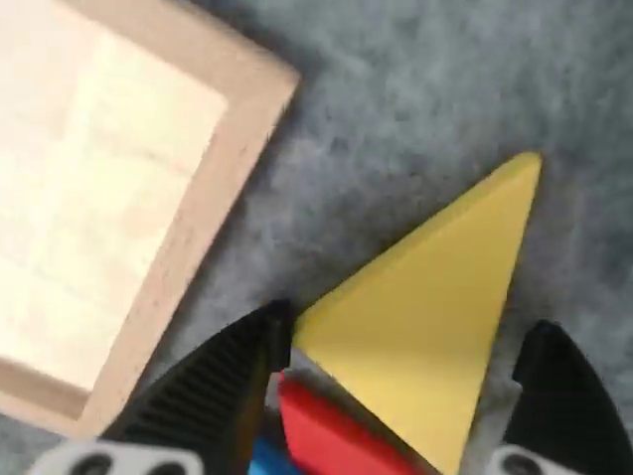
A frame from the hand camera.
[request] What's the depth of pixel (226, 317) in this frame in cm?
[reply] 12.1
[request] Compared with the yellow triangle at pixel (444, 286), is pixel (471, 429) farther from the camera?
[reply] yes
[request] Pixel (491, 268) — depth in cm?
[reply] 9.6
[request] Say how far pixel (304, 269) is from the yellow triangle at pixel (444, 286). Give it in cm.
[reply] 3.4
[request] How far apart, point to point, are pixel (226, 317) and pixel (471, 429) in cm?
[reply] 8.1
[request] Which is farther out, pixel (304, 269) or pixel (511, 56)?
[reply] pixel (304, 269)
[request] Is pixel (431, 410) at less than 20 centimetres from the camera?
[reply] yes
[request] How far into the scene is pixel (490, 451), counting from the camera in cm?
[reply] 14.1
